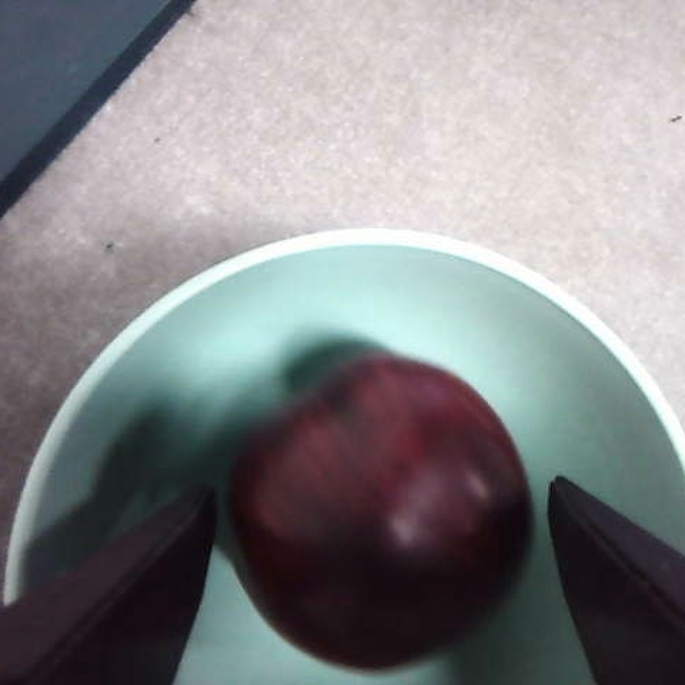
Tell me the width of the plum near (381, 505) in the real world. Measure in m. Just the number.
0.054

